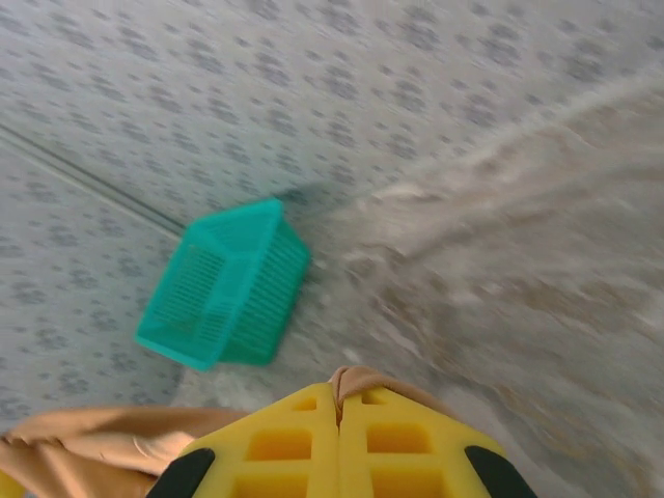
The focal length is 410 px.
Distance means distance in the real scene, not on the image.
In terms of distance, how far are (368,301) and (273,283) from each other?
5.83 inches

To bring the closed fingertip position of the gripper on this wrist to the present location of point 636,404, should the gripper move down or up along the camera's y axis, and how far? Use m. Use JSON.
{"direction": "down", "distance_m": 0.073}

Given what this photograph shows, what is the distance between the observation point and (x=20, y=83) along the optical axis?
0.61m

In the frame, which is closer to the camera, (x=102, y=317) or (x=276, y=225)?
(x=276, y=225)

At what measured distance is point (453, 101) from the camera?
1.592 ft

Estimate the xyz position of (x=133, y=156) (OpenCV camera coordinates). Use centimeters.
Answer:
(-35.5, -16.6, 71.4)

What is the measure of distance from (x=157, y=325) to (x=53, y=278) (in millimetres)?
195

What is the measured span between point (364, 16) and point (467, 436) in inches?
17.58

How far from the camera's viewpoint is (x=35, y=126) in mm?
695

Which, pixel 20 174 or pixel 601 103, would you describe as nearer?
pixel 601 103

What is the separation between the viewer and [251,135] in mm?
608

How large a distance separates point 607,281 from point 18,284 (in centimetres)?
83.3

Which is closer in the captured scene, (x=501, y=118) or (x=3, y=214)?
(x=501, y=118)

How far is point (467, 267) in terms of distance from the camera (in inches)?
17.20

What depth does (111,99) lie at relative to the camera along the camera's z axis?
600 mm

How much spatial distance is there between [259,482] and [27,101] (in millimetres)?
802

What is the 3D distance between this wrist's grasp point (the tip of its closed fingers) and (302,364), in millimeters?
473

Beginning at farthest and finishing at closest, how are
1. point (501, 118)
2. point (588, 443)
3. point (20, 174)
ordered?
point (20, 174), point (501, 118), point (588, 443)

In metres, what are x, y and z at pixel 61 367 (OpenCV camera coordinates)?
(-0.470, 0.205, 0.693)

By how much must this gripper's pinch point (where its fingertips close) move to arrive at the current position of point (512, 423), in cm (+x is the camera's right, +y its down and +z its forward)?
(14.6, 10.8, 23.8)

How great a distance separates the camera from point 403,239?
1.735ft

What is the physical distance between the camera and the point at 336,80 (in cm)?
49.4

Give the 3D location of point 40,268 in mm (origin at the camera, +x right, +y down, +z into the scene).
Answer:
(-514, 33, 704)

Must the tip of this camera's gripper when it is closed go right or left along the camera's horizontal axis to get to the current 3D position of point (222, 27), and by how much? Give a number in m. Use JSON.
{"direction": "left", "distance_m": 0.129}

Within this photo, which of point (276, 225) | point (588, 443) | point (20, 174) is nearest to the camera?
point (588, 443)

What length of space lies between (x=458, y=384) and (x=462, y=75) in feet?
1.09

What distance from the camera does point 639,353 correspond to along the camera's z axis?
0.964ft
